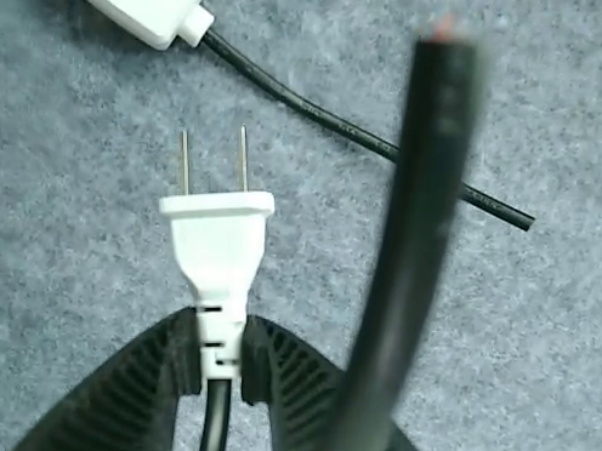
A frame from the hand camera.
Between the point at column 459, row 326 and the held plug at column 214, row 239, how far is it (millimeters)? No need to be exact.
Around 139 millimetres.
From this vantage point, how far off is the held plug at column 214, row 239 (millimeters)? No need to be exact.
Looks like 121 millimetres.
Work out how far the point at column 7, row 275 is from the camera's viewpoint. (in millimeters) No need to be exact.
191 millimetres.
please estimate depth for the point at column 459, row 326
(in millimeters) No need to be exact.
Maybe 225 millimetres.
